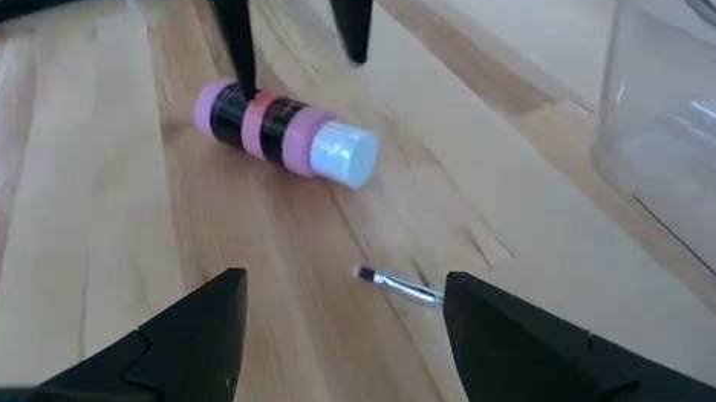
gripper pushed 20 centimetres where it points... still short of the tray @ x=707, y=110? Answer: no
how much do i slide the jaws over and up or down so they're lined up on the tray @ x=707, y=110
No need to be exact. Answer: right by 18 centimetres, up by 2 centimetres
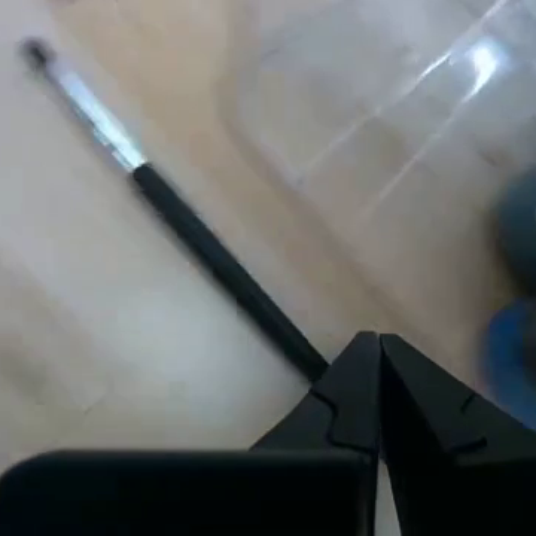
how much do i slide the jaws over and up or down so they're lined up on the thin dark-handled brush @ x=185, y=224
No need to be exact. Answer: left by 4 centimetres, up by 3 centimetres
